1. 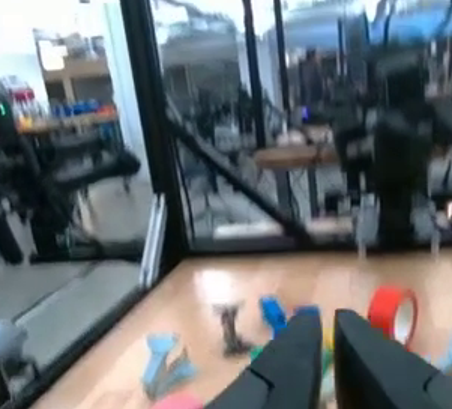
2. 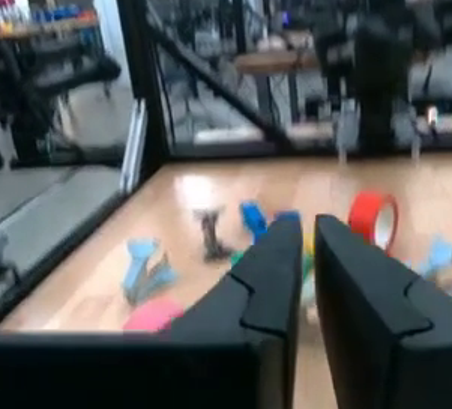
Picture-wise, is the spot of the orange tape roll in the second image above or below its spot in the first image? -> Above
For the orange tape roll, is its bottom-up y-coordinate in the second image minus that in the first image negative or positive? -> Positive
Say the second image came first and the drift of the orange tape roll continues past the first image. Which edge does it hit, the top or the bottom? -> The bottom
